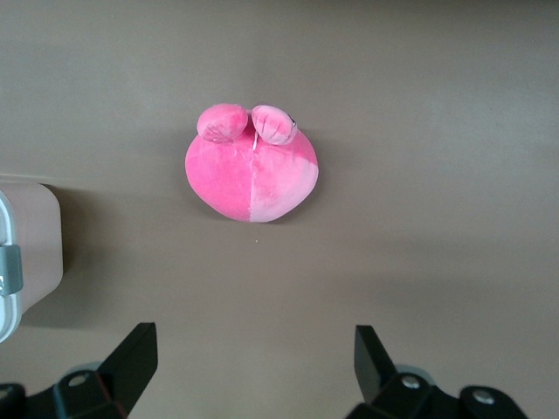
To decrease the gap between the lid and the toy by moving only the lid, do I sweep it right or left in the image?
right
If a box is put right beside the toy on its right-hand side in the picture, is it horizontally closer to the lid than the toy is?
no
